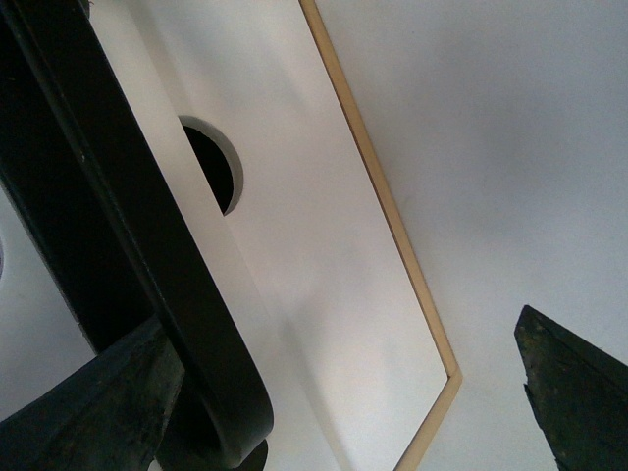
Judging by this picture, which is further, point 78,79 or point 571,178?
point 571,178

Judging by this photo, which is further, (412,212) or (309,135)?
(412,212)

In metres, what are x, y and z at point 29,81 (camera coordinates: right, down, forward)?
(-0.060, -0.034, 0.082)

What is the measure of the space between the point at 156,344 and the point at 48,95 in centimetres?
5.6

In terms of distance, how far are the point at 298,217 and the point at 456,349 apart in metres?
0.14

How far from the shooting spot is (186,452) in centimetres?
9.9

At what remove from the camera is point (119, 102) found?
8.7 centimetres

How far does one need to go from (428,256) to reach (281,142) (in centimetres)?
11.2

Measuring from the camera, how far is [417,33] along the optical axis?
0.611 feet

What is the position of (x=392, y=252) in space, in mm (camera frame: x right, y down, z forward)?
(43, 6, 218)

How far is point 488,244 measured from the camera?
0.672 ft

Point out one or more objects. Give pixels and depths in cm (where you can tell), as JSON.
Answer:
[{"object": "half-round notch", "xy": [211, 172]}, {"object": "black handle", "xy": [148, 245], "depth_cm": 8.4}, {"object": "drawer", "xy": [324, 225], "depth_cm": 18.2}]

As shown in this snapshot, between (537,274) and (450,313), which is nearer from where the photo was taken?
(537,274)

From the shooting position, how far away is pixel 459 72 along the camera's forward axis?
0.18 metres

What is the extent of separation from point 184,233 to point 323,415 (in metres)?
0.10

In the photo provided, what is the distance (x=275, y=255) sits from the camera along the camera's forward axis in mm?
157

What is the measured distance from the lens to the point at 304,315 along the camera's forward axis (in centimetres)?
16.1

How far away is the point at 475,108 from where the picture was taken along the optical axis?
0.18 meters
